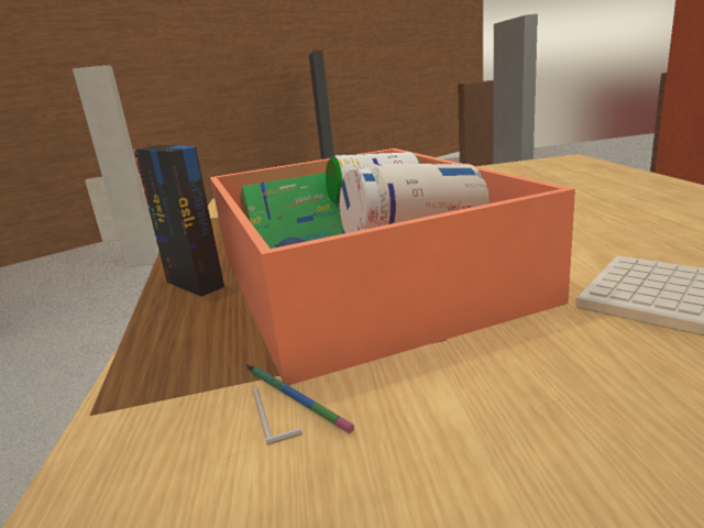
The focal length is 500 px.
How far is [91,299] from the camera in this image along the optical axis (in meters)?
2.49

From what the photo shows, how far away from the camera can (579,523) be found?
274 mm

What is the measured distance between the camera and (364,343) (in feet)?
1.44

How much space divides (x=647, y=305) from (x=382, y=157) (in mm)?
362

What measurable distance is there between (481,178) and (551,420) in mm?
259

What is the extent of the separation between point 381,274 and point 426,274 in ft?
0.14

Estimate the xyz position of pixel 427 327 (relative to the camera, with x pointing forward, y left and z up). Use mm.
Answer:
(457, -69, -58)

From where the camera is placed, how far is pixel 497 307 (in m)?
0.48

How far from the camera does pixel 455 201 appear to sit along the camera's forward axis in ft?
1.64

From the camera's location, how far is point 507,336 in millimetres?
465

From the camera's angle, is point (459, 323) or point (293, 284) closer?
point (293, 284)

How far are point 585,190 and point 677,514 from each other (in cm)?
74.3

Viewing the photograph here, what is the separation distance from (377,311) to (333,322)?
0.04 m

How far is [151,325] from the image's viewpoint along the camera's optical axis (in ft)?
1.84

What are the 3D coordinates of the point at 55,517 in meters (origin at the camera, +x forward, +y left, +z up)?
(0.314, 0.187, -0.160)

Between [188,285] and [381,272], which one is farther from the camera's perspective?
[188,285]

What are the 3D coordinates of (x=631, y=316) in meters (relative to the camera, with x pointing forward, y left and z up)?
(0.467, -0.263, -0.049)

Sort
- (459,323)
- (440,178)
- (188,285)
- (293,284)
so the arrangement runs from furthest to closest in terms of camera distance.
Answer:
1. (188,285)
2. (440,178)
3. (459,323)
4. (293,284)

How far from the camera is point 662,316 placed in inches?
17.69

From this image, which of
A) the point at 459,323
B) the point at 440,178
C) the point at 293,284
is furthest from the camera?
the point at 440,178

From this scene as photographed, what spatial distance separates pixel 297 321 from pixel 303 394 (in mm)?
58

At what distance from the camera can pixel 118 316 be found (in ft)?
7.45
